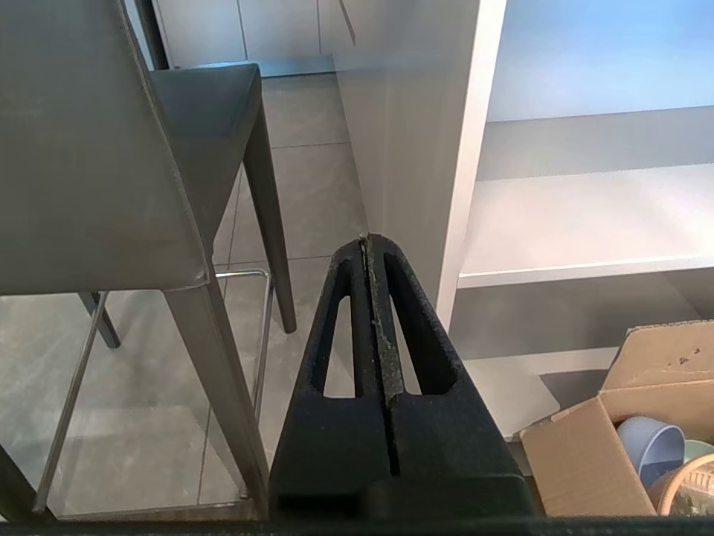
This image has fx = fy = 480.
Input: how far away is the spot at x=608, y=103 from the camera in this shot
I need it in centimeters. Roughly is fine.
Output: Roughly 74 centimeters from the viewpoint.
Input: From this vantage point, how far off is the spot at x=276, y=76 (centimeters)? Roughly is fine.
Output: About 205 centimeters from the camera.
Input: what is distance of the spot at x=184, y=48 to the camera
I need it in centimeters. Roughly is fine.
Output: Depth: 195 centimeters.
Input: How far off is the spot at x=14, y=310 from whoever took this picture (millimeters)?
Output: Roughly 1076 millimeters.
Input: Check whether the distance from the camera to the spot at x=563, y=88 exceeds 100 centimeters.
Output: no
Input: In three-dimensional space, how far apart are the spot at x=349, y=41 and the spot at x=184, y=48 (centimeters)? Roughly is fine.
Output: Roughly 107 centimeters.
